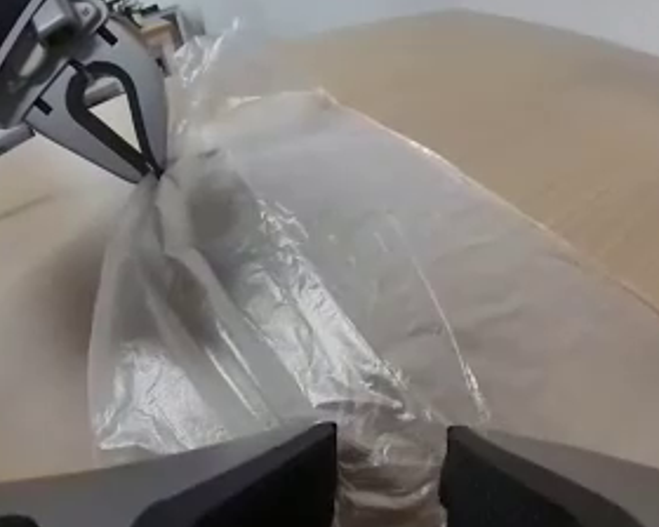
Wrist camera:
The camera is separated from point (x=335, y=415) by 121 mm.
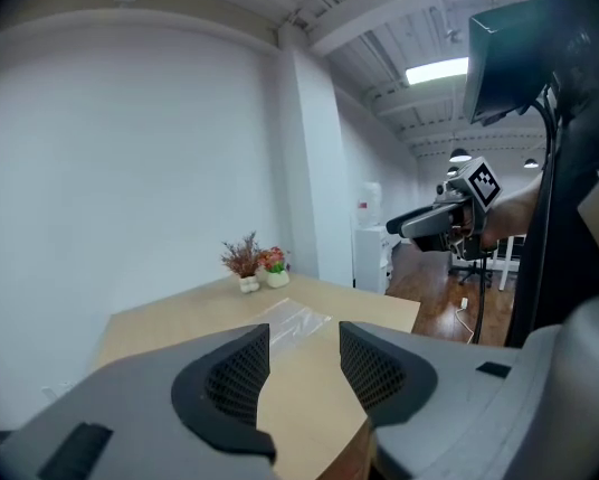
The camera is separated from point (x=418, y=262) by 2931 mm.
